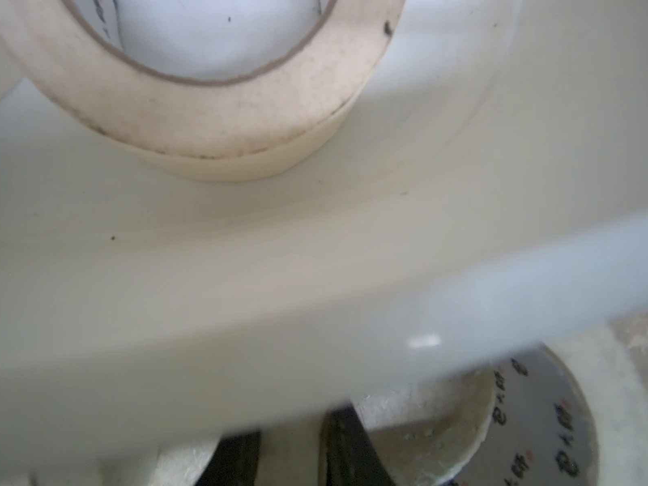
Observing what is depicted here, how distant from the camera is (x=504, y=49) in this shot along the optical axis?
10.4 centimetres

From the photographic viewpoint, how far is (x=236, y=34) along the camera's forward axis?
10.1cm

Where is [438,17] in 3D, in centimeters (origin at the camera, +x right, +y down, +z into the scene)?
(4.6, -8.5, 11.4)

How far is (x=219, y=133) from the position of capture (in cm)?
6.8

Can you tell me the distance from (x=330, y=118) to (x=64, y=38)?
0.068 metres

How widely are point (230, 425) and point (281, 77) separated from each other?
9.8cm

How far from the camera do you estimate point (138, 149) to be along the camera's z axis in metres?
0.065

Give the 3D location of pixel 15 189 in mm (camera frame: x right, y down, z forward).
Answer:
(-111, -18, 86)

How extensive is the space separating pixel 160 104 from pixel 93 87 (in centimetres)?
1.6

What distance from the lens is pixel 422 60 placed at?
0.374ft

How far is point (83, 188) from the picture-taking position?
3.54 inches

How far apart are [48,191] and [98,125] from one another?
5.1cm

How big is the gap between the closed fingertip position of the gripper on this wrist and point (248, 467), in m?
0.032

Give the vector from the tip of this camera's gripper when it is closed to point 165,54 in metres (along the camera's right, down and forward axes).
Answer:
(-0.050, -0.116, 0.001)

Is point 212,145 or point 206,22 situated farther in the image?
point 206,22

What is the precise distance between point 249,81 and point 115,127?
36 mm

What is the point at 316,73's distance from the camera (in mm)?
72

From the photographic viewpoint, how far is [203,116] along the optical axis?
2.62 inches

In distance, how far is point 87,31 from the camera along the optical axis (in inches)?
2.39

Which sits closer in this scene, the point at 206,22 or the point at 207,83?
the point at 207,83

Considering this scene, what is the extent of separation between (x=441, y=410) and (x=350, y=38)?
141mm

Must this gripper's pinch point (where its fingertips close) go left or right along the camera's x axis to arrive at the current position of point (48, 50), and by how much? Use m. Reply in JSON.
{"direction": "left", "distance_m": 0.057}

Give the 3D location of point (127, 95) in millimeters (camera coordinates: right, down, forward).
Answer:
(-49, -34, 63)
